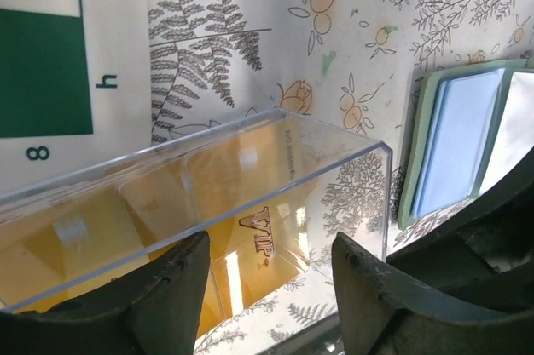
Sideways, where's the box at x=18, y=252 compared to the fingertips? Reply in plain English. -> Just about 7.8 centimeters left.
